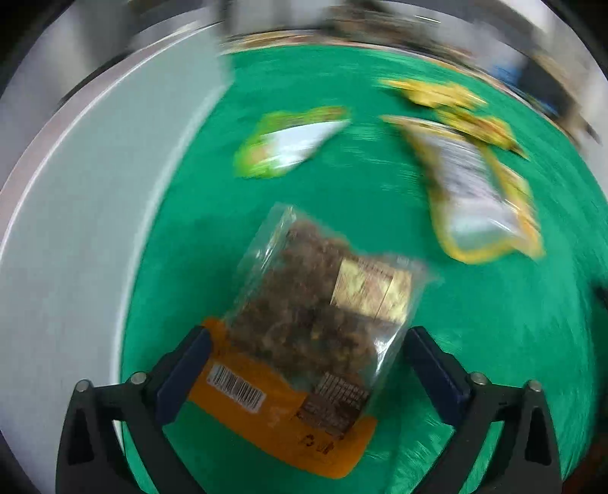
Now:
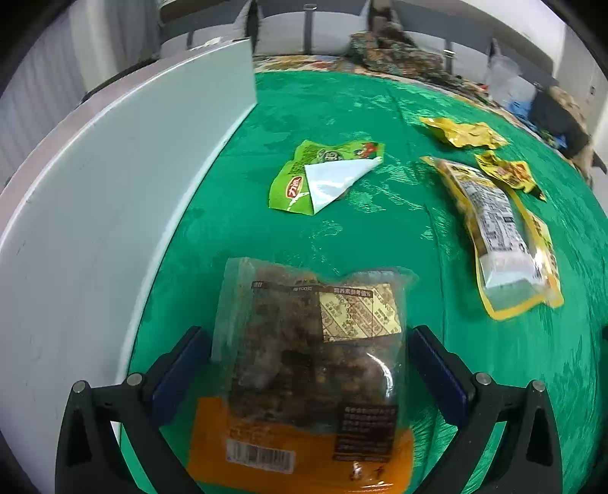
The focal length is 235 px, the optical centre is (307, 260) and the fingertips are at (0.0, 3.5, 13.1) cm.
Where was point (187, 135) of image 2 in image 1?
[157, 121]
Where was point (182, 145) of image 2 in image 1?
[154, 130]
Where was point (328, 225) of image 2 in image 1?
[296, 184]
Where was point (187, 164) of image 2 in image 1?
[162, 145]
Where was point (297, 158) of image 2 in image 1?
[267, 127]
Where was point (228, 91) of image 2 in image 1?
[195, 75]
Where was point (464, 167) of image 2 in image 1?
[431, 123]
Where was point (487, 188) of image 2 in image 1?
[456, 142]
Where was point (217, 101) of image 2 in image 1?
[184, 86]
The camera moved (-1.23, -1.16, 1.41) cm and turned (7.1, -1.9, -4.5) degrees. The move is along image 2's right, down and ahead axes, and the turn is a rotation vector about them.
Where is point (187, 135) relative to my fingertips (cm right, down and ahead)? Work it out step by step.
In image 1: (157, 121)
Lens distortion: too large to triangulate
Estimated depth ≈ 13.8 cm
Right of the camera ≈ -8.8 cm
Down from the camera ≈ -9.2 cm
From the fingertips = (right, down, depth) − fingertips = (-8.8, -9.2, 13.8) − (0.0, 3.5, 13.1) = (-8.8, -12.7, 0.7) cm
Would closing now pinch that exact spot? no
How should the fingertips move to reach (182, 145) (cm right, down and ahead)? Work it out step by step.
In image 1: (154, 130)
Lens distortion: too large to triangulate
Estimated depth ≈ 13.6 cm
Right of the camera ≈ -8.9 cm
Down from the camera ≈ -8.3 cm
From the fingertips = (right, down, depth) − fingertips = (-8.9, -8.3, 13.6) − (0.0, 3.5, 13.1) = (-8.9, -11.8, 0.5) cm
Would closing now pinch that exact spot? no
